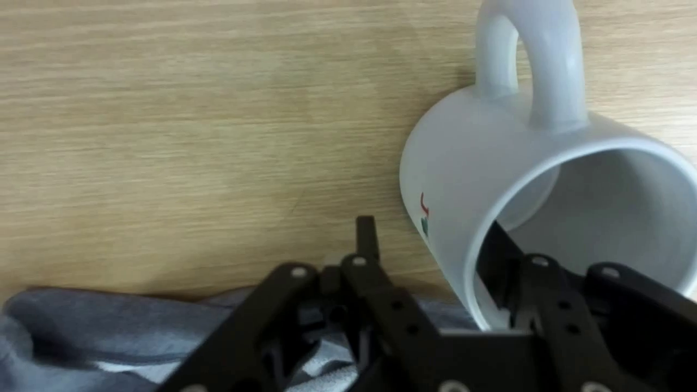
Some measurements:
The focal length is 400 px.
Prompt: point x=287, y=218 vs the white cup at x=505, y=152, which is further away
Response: point x=287, y=218

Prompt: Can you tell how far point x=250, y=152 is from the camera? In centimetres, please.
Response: 22.0

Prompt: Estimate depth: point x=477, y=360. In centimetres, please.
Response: 8.7

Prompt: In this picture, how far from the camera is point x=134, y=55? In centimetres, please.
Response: 19.7

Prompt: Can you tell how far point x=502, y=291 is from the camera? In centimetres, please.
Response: 13.9

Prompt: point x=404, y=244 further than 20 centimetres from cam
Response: Yes.

